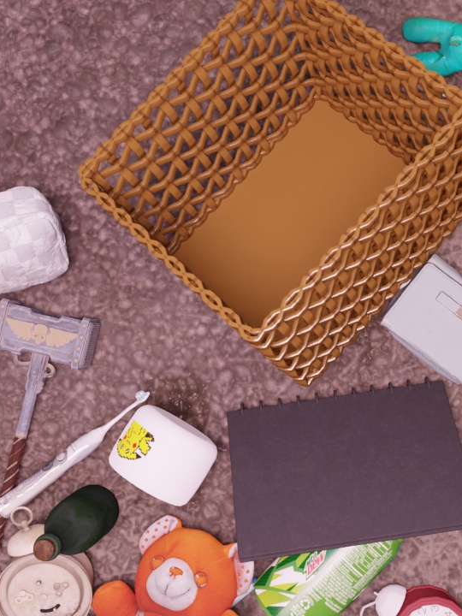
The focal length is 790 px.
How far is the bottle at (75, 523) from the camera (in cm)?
74.2
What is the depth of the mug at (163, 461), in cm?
79.5
